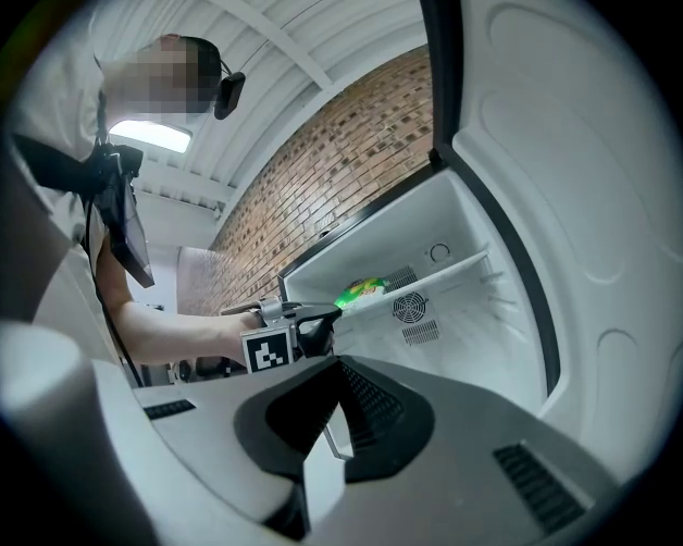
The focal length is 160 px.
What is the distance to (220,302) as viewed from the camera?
1.457 metres

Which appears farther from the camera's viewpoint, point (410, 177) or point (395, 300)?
point (395, 300)

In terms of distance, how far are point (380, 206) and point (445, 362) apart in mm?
384

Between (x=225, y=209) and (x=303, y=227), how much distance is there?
1.451 m

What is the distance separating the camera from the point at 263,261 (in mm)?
1027

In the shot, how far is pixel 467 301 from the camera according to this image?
0.309 metres

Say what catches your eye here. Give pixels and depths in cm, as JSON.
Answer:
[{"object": "white shelf", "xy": [443, 275], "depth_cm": 22.1}, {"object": "round fan grille", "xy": [409, 307], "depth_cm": 38.4}]

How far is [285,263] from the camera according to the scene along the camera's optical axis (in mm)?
897

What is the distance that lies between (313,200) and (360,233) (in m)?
0.653

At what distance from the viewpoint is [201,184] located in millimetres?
1338

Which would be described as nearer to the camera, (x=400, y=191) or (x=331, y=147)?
(x=400, y=191)

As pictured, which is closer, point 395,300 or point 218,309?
point 395,300

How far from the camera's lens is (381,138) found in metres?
0.622

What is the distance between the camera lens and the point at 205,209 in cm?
167.4

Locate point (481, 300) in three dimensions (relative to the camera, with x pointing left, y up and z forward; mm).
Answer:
(-299, -60, 287)

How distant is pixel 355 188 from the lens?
68.2 centimetres

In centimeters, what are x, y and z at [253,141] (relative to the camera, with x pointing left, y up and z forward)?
(86.8, 130.0, 124.8)

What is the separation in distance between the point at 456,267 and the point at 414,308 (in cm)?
20.0
